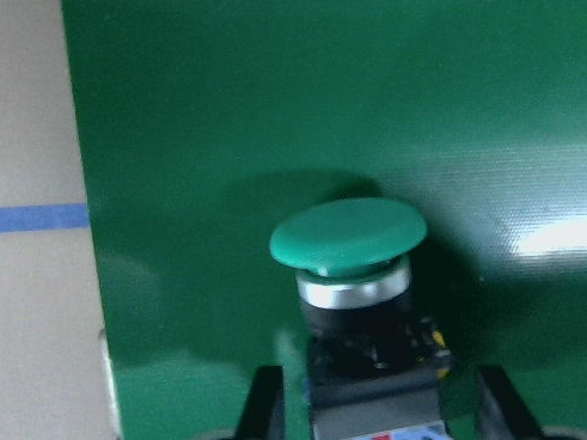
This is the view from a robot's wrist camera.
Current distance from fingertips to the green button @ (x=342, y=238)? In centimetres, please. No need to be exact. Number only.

5

